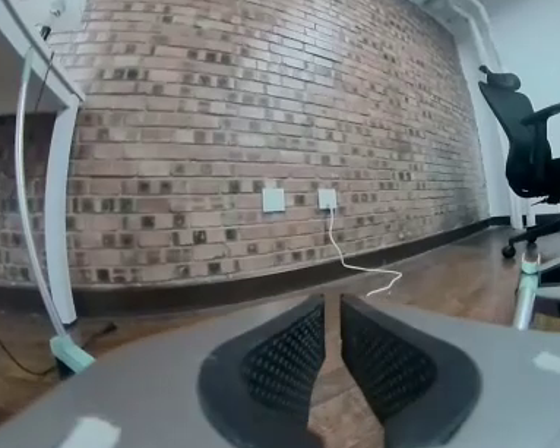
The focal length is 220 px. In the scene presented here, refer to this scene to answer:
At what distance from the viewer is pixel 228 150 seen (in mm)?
831

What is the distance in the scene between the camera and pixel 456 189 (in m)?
1.385

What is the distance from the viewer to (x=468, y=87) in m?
1.568

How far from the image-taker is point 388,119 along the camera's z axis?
43.78 inches

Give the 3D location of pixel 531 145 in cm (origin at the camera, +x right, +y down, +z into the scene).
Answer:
(118.3, -33.1, 57.9)

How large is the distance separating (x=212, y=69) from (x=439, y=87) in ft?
5.962

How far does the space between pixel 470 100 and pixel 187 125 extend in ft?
8.695

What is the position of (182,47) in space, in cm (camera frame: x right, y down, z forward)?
(-44.8, -69.9, 73.3)

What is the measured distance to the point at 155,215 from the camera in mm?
759

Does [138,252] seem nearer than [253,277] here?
Yes

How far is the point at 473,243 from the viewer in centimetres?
117.1

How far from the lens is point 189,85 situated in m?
0.762

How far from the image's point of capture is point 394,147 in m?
1.126

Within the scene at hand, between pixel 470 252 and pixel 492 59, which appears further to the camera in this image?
pixel 492 59

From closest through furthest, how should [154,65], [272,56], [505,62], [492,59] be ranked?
[154,65], [272,56], [505,62], [492,59]

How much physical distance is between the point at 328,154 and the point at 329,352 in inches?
31.75

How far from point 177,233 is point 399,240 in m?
1.106

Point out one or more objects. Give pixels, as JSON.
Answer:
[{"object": "office chair", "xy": [551, 166]}]
